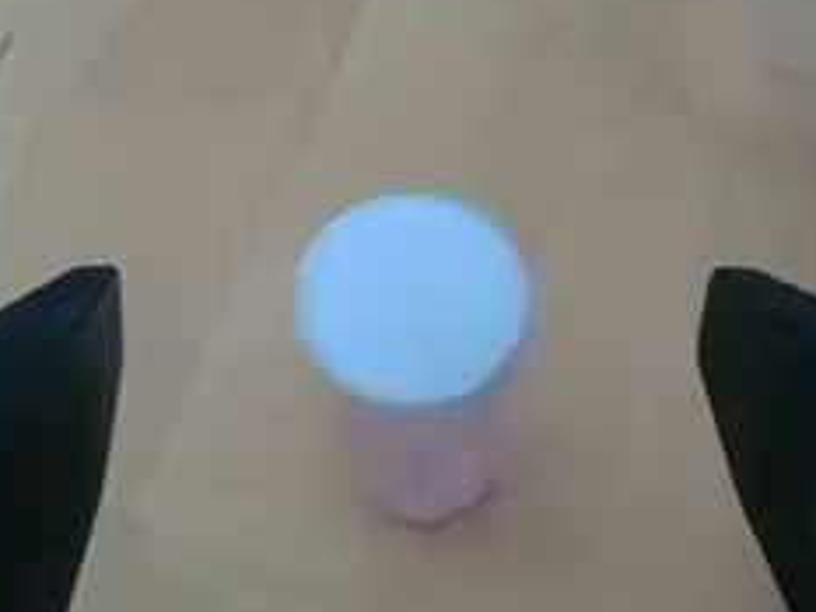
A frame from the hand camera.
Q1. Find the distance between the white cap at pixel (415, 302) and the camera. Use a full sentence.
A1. The white cap at pixel (415, 302) appears at a camera distance of 130 mm.

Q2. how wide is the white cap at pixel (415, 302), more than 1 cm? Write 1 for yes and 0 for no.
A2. 1

